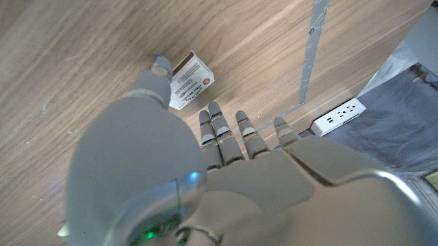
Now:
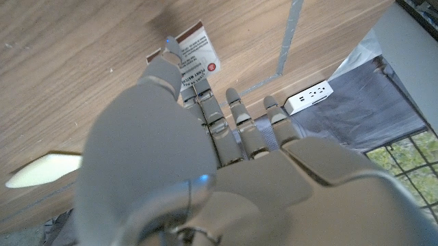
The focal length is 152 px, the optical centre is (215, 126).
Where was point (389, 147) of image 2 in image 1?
out of view
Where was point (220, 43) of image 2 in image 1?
[239, 91]
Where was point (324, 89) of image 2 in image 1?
[354, 107]
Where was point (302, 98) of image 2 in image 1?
[330, 119]
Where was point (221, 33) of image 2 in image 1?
[240, 84]
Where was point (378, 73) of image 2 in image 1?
[418, 83]
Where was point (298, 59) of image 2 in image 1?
[320, 87]
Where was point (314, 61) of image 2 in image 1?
[338, 84]
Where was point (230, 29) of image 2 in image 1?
[248, 80]
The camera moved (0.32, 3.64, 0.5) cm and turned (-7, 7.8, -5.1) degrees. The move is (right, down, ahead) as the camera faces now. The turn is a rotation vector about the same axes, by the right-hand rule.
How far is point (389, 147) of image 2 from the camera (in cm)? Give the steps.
Match in image 1: out of view, so can't triangulate
Depth ≈ 46.8 cm
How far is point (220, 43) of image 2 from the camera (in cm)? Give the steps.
Match in image 1: (239, 91)
Lens distortion: small, but non-square pixels can throw off triangulation
Depth ≈ 21.2 cm
